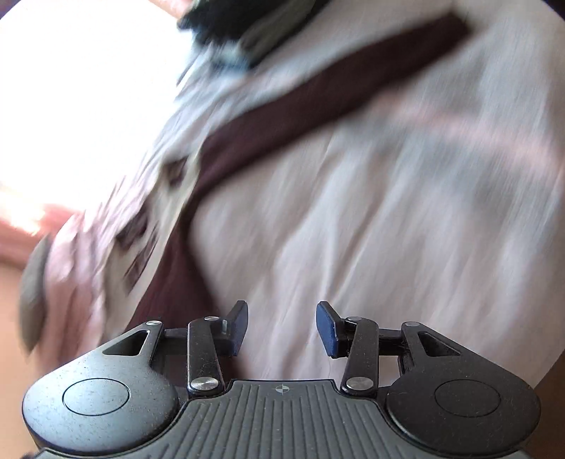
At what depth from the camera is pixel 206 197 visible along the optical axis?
1.031 feet

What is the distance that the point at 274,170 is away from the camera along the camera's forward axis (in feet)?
0.847

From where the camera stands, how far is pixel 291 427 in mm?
45

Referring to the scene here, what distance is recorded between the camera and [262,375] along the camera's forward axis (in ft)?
0.633

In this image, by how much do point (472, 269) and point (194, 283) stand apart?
0.851 feet

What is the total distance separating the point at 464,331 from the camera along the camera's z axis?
111mm

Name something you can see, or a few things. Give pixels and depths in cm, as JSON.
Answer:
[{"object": "sleeve", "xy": [318, 95], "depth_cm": 25.5}]

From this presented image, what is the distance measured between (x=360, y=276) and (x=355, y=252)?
0.018 meters

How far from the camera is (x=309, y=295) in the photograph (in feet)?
0.613

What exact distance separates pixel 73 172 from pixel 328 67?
69.67 inches

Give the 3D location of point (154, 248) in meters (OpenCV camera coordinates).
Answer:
(-0.215, 0.004, 0.419)

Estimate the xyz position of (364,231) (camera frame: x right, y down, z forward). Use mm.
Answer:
(59, -10, 180)

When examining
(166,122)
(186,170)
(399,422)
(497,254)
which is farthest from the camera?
(166,122)

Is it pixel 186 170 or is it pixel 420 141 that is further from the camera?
pixel 186 170

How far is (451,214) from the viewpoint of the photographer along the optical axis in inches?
5.47

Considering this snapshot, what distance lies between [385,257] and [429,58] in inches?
7.80

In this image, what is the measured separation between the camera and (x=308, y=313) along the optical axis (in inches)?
7.18
